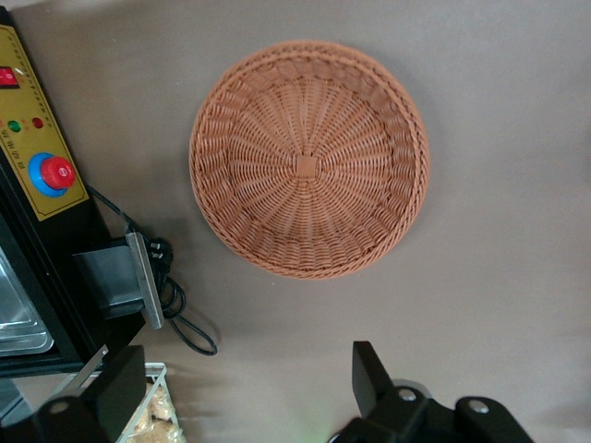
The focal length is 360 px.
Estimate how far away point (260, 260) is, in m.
0.492
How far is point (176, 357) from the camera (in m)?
0.649
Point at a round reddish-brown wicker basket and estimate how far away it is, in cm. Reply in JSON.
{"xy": [308, 161], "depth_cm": 46.8}
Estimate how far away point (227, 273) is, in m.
0.568
